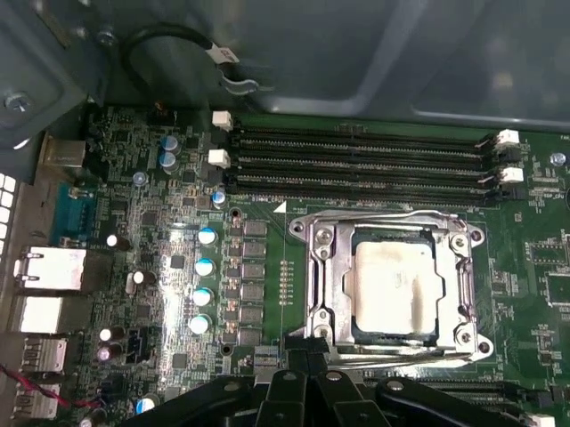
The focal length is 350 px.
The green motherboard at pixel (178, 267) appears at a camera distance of 174 mm.
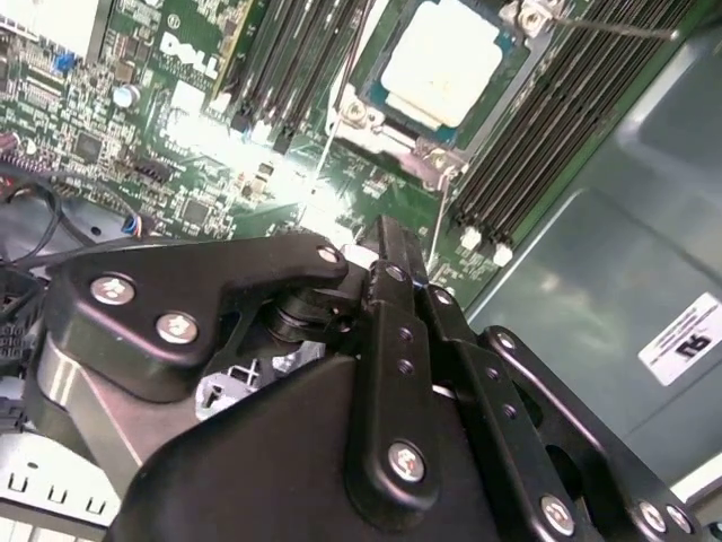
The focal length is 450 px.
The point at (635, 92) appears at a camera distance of 210 mm.
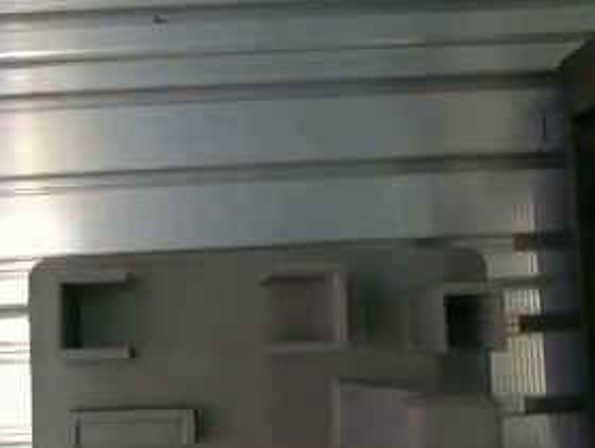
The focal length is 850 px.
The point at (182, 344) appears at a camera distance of 391 mm.
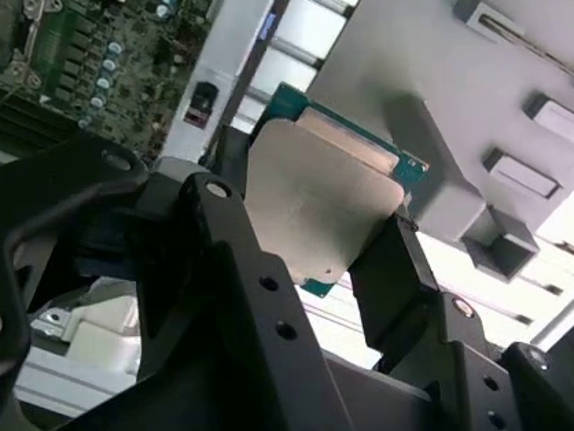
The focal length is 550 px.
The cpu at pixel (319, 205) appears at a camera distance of 145 mm.
